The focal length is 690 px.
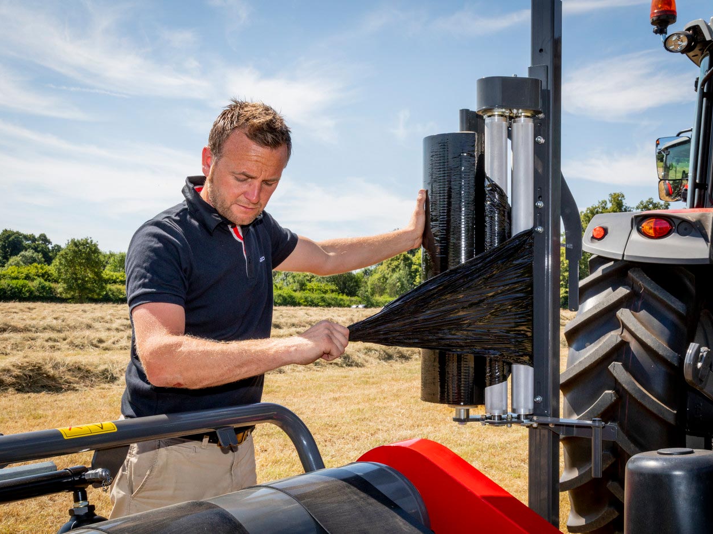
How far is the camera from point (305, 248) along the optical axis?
2.68 m

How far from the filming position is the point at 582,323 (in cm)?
294

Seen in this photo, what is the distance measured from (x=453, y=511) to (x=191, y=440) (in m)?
1.07

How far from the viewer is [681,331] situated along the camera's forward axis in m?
2.77

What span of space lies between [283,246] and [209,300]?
546 mm

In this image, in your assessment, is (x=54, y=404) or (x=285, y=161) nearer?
(x=285, y=161)

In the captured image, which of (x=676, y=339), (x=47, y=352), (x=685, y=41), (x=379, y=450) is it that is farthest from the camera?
(x=47, y=352)

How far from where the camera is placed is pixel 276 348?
175 cm

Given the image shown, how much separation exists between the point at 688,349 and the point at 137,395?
203 centimetres

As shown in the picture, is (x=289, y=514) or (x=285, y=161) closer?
(x=289, y=514)

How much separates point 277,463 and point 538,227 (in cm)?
402

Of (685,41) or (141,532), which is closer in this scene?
(141,532)

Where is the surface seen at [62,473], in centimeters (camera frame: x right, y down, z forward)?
(-61, 43, 145)

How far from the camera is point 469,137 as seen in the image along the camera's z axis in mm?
1785

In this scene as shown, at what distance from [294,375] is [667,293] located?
7.63m

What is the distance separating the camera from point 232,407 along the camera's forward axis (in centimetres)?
166

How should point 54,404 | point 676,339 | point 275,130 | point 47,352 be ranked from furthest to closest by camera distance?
point 47,352, point 54,404, point 676,339, point 275,130

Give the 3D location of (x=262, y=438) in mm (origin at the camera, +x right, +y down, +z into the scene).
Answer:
(-805, 1478, 5945)

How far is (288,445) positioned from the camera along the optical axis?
230 inches

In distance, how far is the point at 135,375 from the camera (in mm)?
2180

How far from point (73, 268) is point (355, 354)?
20.3m

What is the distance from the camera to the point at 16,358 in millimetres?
8990

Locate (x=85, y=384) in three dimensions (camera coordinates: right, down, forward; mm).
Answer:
(-3550, 1537, 9104)
